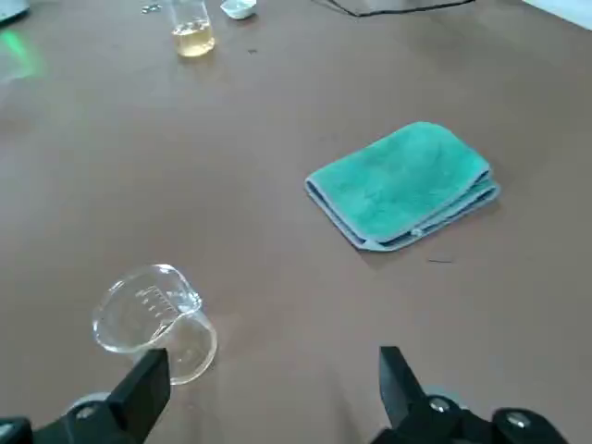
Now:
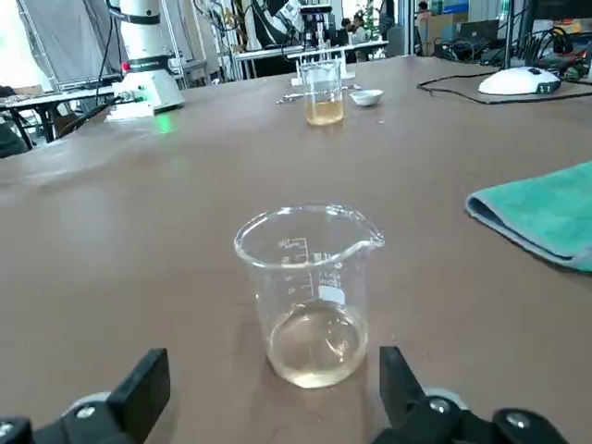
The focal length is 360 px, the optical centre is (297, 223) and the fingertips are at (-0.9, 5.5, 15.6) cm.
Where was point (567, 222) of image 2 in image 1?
[367, 205]
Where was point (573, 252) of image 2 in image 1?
[367, 235]
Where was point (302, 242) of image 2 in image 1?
[154, 288]
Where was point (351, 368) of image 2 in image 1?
[208, 362]
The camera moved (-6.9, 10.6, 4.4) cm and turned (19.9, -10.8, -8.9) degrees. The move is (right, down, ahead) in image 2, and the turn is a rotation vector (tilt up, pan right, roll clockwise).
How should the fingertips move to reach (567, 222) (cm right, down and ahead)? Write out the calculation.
In image 1: (367, 205)
Lens distortion: small
With the camera's turn undone = (367, 205) rotated by (-19.9, 10.8, 8.9) degrees = (439, 354)
Parallax in y = 354 − 222 = 132 px
Pixels from centre = 354 − 223 = 131 px
Depth = (focal length × move down − pixels from centre × move ahead) ÷ parallax = (360 × 10.6 − 131 × 4.4) ÷ 132 = (3816 − 576.4) ÷ 132 = 3239.6 ÷ 132 = 24.5 cm
Right of the camera ≈ 18.6 cm
Down from the camera ≈ -0.1 cm
From the fingertips = (right, down, depth) − fingertips = (18.6, -0.1, 24.5) − (-0.9, 5.5, 15.6) = (19.5, -5.6, 8.9) cm
If I closed now, would that point be between the fingertips? no
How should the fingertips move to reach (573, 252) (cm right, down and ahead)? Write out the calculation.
In image 1: (367, 235)
Lens distortion: small
With the camera's turn undone = (367, 235) rotated by (-19.9, 10.8, 8.9) degrees = (437, 390)
Parallax in y = 390 − 252 = 138 px
Pixels from centre = 390 − 223 = 167 px
Depth = (focal length × move down − pixels from centre × move ahead) ÷ parallax = (360 × 10.6 − 167 × 4.4) ÷ 138 = (3816 − 734.8) ÷ 138 = 3081.2 ÷ 138 = 22.3 cm
Right of the camera ≈ 17.3 cm
Down from the camera ≈ 1.8 cm
From the fingertips = (right, down, depth) − fingertips = (17.3, 1.8, 22.3) − (-0.9, 5.5, 15.6) = (18.2, -3.7, 6.7) cm
If I closed now, would that point be between the fingertips? no
